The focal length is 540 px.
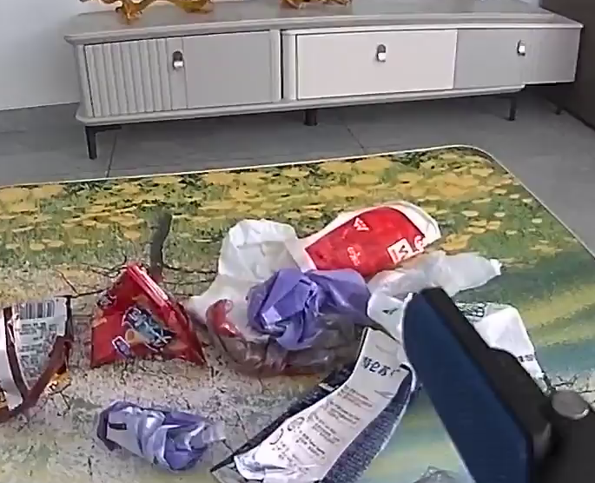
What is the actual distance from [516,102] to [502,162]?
52.2cm

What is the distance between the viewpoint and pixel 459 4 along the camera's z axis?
1725mm

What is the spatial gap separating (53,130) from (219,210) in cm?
151.1

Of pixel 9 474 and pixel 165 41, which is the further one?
pixel 165 41

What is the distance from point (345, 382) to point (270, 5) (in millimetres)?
1500

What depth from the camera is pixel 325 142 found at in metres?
1.694

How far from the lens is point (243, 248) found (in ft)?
1.396

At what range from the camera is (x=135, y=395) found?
0.330 metres

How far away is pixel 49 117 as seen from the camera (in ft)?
5.745

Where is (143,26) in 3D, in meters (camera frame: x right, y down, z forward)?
(-0.435, -0.617, 1.402)

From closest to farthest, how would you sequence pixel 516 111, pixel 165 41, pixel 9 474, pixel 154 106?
1. pixel 9 474
2. pixel 165 41
3. pixel 154 106
4. pixel 516 111

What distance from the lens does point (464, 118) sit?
1.880m

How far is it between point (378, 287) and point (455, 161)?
0.271 m

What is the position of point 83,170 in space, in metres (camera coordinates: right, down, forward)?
(-0.646, -0.206, 1.519)

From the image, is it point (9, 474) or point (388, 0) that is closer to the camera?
point (9, 474)

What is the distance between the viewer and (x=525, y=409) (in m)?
0.077

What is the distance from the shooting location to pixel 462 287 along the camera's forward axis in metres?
0.406

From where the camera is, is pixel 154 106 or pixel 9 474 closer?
pixel 9 474

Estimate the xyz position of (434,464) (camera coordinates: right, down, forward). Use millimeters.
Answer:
(86, 134, 294)

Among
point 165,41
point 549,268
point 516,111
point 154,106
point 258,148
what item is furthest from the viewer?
point 516,111

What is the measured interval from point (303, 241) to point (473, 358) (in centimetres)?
32.3

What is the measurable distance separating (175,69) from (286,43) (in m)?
0.340

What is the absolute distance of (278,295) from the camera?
1.119 ft
